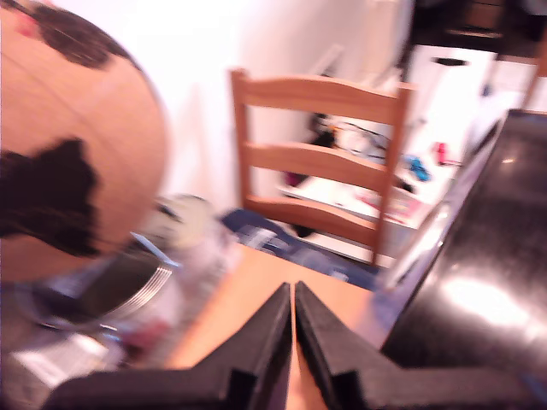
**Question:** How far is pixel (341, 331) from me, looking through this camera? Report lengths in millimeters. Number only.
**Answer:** 94

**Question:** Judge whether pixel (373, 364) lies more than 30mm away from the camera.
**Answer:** Yes

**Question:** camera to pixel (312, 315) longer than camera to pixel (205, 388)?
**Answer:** Yes

